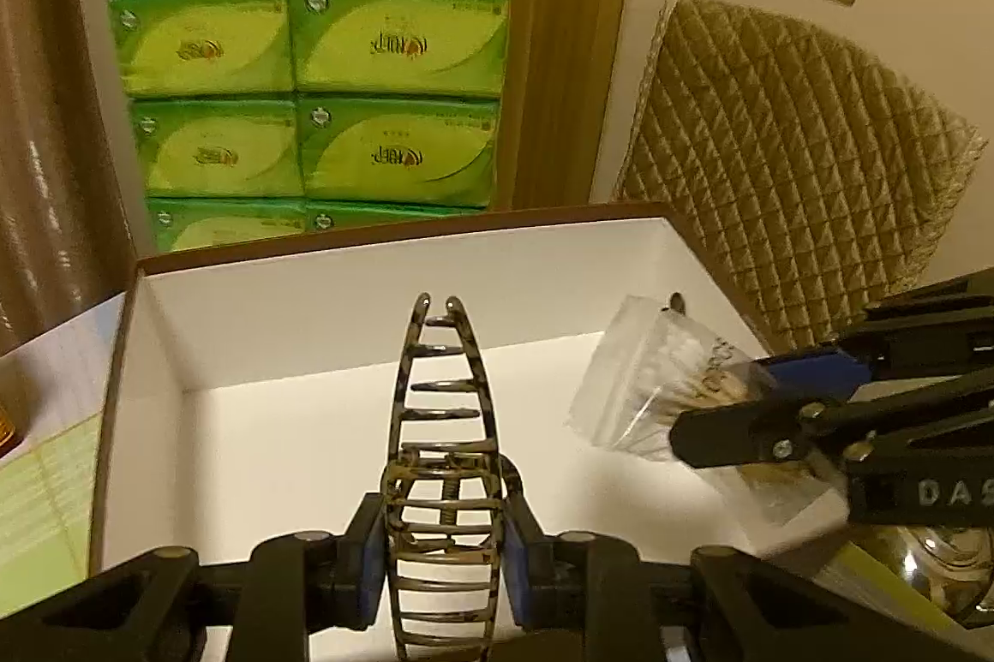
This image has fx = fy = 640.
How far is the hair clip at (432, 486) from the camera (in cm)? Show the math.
Physical size ≈ 2.7 cm
Edges: (380, 489), (503, 484)
Apparent size = √((503 - 380)² + (489 - 484)²) = 123 px
Depth = focal length × physical size / apparent size = 640 × 2.7 / 123 = 14.0 cm
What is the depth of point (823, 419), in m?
0.142
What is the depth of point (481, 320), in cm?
43.3
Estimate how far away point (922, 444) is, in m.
0.113
